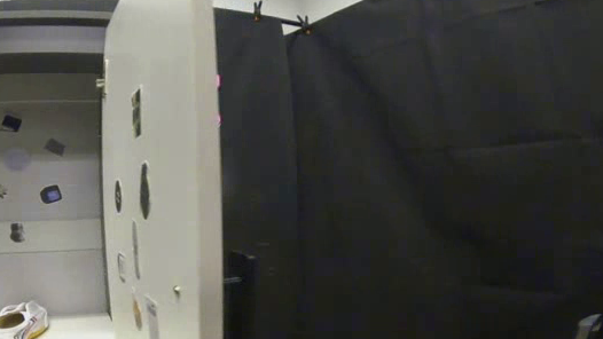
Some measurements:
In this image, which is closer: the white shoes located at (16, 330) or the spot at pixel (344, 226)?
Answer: The nearer one is the white shoes located at (16, 330).
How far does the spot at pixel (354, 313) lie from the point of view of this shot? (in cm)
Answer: 105.7 centimeters from the camera.
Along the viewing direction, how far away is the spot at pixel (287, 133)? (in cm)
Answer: 127.7 centimeters.
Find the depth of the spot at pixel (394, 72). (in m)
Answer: Roughly 1.026 meters.
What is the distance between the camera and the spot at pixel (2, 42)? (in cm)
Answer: Maybe 40.4 centimeters.
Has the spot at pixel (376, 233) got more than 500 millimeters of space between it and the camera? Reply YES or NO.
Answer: YES
